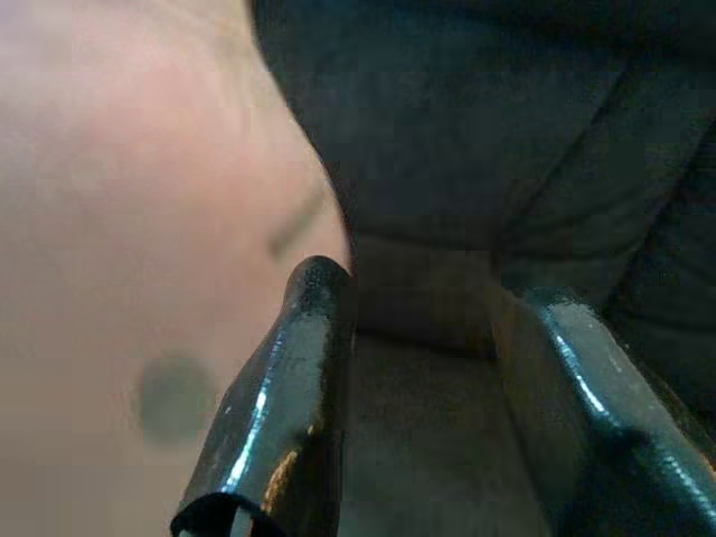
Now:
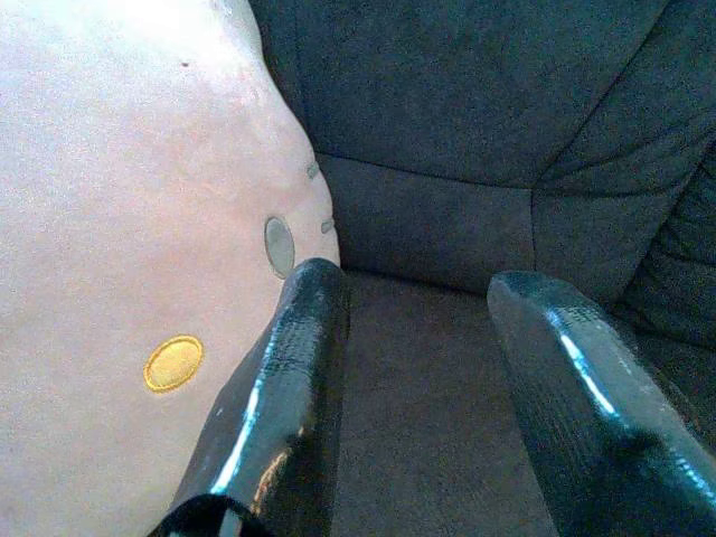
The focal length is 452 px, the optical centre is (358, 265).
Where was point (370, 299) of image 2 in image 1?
hidden
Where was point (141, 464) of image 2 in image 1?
out of view
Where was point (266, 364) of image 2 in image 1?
on the gripper
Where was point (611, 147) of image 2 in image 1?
[567, 214]
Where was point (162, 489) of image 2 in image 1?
out of view
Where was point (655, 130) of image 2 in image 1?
[608, 200]
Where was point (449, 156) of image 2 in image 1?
[411, 218]
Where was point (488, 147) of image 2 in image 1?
[449, 211]
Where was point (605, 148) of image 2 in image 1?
[562, 215]
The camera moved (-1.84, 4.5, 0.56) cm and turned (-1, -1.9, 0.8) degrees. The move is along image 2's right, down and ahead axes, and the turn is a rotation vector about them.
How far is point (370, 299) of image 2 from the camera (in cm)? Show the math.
In image 1: hidden, so can't triangulate
Depth by eye ≈ 42.9 cm
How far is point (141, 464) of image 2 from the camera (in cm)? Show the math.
In image 1: out of view, so can't triangulate
Depth by eye ≈ 20.1 cm
